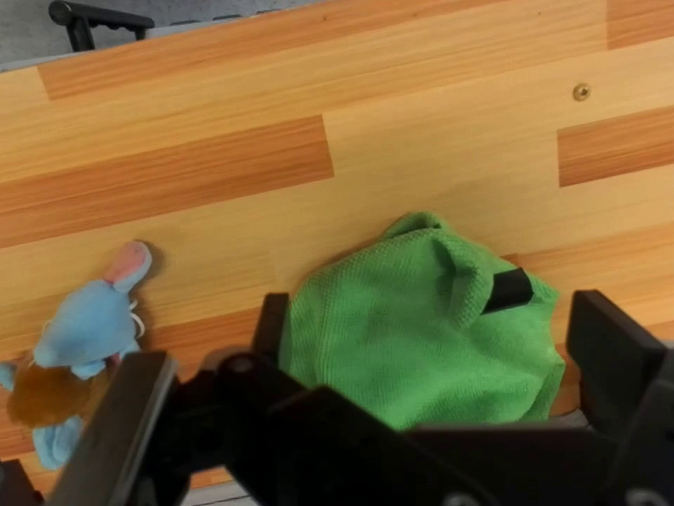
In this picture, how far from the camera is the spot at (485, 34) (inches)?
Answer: Depth: 9.2 inches.
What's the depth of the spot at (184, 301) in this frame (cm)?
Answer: I'd say 27.1 centimeters.
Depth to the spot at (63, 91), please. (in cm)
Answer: 24.2 centimeters or so.
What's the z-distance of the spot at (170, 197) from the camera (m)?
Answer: Looks like 0.252 meters.
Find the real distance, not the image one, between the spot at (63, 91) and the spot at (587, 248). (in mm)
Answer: Estimated: 268 millimeters.
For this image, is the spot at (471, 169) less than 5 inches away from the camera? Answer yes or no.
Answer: No.
